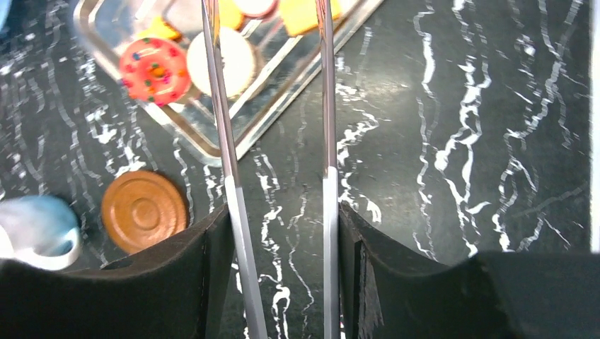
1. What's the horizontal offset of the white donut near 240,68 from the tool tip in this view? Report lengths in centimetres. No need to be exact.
left 5
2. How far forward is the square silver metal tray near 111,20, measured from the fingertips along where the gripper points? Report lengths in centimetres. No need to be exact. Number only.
28
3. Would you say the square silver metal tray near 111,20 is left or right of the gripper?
left
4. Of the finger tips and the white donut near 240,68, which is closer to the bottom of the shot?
the finger tips
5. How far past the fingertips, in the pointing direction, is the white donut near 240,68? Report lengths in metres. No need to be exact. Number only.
0.19
